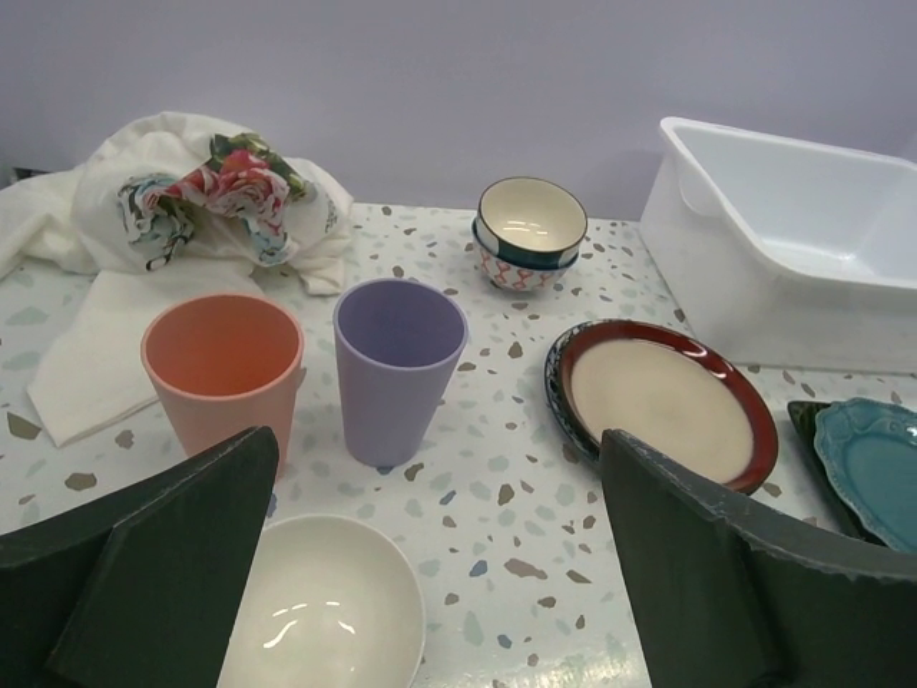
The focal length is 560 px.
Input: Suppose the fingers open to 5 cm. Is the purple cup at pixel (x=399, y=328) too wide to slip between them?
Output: yep
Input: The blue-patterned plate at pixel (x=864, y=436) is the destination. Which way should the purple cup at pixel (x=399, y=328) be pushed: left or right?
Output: right
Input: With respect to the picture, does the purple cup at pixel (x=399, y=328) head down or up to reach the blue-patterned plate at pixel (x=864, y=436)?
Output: down
